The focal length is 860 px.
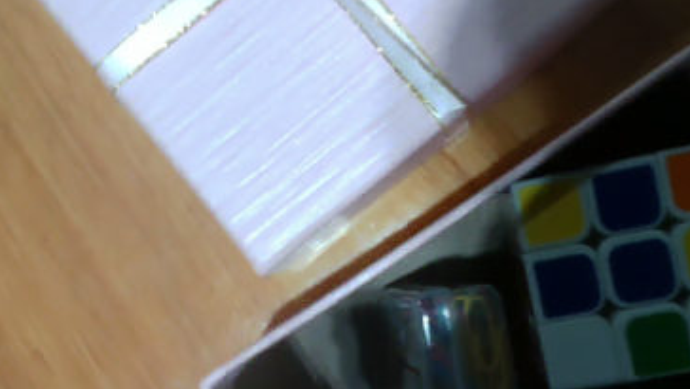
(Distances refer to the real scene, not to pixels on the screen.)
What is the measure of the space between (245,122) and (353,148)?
1.27 inches

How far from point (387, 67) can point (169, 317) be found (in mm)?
112

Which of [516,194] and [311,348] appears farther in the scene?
[311,348]

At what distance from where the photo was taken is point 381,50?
246 mm

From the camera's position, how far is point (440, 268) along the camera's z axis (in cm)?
27.3

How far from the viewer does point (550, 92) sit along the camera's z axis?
274 mm

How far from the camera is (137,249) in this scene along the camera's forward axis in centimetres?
28.8

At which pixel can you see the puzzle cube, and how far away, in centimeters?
[643,266], 21.2 centimeters

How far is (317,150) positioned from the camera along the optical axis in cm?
24.7

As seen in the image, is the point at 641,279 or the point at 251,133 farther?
the point at 251,133

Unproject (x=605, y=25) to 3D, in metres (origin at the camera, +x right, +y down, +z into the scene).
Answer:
(0.082, -0.053, 0.273)

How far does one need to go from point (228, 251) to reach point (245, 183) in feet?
0.140

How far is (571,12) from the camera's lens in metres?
0.243

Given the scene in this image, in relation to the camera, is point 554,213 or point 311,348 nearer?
point 554,213

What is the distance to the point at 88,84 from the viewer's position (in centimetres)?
29.2

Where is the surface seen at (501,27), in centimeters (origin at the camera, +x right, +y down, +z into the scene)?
(4.4, -4.7, 24.4)

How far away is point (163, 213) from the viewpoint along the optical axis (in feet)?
0.942

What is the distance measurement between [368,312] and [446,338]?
0.051m
